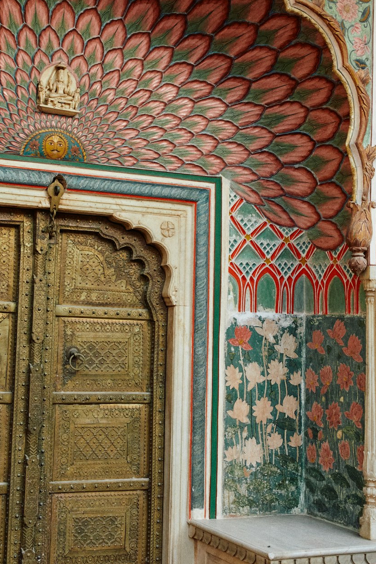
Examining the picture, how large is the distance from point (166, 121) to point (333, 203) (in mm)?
915

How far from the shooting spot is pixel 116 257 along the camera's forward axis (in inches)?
139

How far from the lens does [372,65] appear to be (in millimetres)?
3204

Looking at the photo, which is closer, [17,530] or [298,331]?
[17,530]

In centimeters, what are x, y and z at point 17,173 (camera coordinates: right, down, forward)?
(-77, -49, 321)

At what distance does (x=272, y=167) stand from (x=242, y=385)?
1113mm

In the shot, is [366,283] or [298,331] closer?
[366,283]

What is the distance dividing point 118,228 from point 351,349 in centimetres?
126

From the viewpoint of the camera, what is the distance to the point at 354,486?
3.33 metres

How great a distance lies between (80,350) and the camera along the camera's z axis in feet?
11.2

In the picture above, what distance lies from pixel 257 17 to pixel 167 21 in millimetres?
393

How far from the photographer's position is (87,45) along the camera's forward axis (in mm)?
3140

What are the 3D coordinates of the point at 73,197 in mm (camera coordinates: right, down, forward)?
(-534, -397, 3335)

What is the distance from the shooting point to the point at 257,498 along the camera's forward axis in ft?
11.9

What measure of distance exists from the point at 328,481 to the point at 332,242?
1.19 metres

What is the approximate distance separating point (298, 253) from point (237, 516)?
138 centimetres

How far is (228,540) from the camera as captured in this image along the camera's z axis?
3.12 meters

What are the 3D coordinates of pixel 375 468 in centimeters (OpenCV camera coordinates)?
(81, 81, 315)

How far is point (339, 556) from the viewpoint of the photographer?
117 inches

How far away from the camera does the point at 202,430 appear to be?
3495 mm
